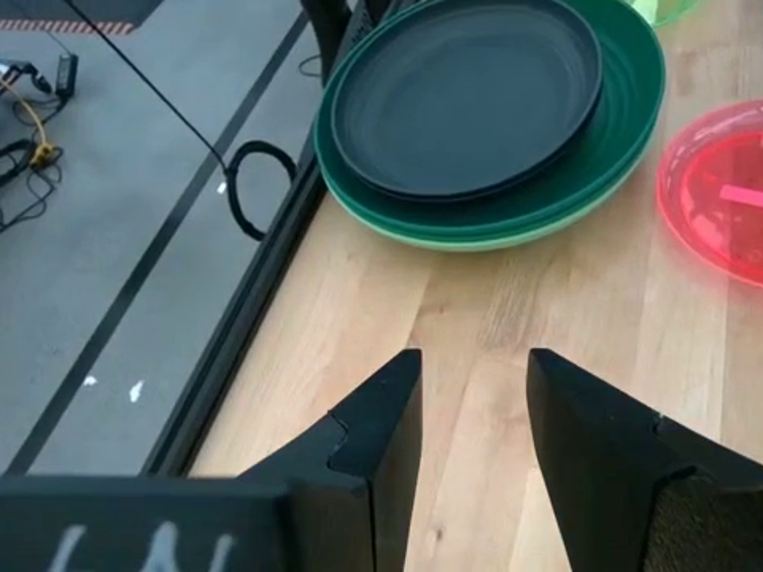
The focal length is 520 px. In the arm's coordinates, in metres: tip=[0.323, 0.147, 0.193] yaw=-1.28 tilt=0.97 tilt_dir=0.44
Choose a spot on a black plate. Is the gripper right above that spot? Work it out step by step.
Black plate: at (468, 92)
Where the gripper would land: (530, 538)
Gap right in the picture ≈ -0.010 m
Gap up in the picture ≈ 0.294 m
Picture right, in the arm's axes = (cos(yaw), sin(yaw)) = (cos(-1.28), sin(-1.28)) = (0.287, -0.958)
Picture up, in the arm's axes = (-sin(yaw), cos(yaw)) = (0.958, 0.287)
Move = gap right × picture right + gap up × picture up = -0.010 × (0.287, -0.958) + 0.294 × (0.958, 0.287) = (0.279, 0.094) m
Target = tip + move = (0.323, 0.147) + (0.279, 0.094) = (0.602, 0.241) m
Distance to move = √(0.279² + 0.094²) = 0.294 m
Lined up (within 0.02 m)? 0.294 ≥ 0.02, so no
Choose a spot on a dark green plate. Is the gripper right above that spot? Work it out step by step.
Dark green plate: at (588, 169)
Where the gripper would land: (530, 538)
Gap right in the picture ≈ 0.062 m
Gap up in the picture ≈ 0.205 m
Picture right, in the arm's axes = (cos(yaw), sin(yaw)) = (cos(-1.28), sin(-1.28)) = (0.287, -0.958)
Picture up, in the arm's axes = (-sin(yaw), cos(yaw)) = (0.958, 0.287)
Move = gap right × picture right + gap up × picture up = 0.062 × (0.287, -0.958) + 0.205 × (0.958, 0.287) = (0.214, -0.001) m
Target = tip + move = (0.323, 0.147) + (0.214, -0.001) = (0.537, 0.146) m
Distance to move = √(0.214² + (-0.001)²) = 0.214 m
Lined up (within 0.02 m)? 0.214 ≥ 0.02, so no
